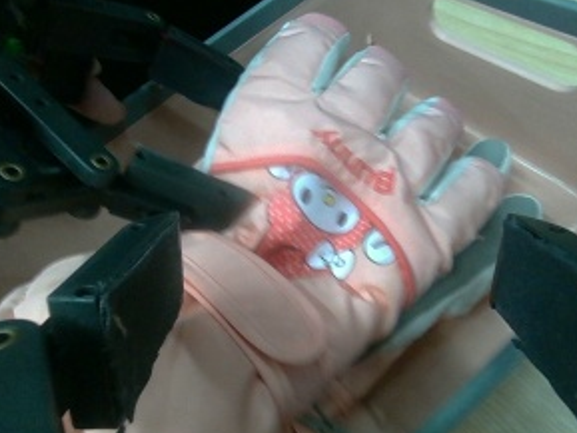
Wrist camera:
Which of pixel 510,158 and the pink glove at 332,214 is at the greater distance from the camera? pixel 510,158
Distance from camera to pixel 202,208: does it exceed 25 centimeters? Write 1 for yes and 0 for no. 0
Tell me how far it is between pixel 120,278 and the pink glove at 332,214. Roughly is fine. ~10 centimeters
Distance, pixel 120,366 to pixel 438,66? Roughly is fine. ~23 centimeters
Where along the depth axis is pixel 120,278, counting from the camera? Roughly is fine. ~7 centimeters
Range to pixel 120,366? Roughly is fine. ~7 centimeters
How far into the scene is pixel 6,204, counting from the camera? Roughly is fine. ~11 centimeters
